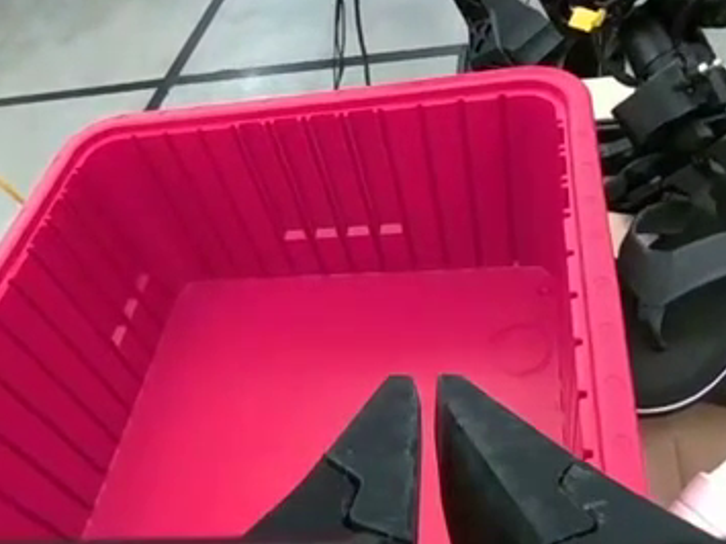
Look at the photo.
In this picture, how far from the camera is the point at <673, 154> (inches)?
19.4 in
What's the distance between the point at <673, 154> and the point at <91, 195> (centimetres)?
47.9 cm
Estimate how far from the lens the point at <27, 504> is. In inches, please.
18.8 in
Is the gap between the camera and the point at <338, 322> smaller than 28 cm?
nope
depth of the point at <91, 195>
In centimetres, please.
58.0 cm
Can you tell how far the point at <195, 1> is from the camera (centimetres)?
328.3 cm
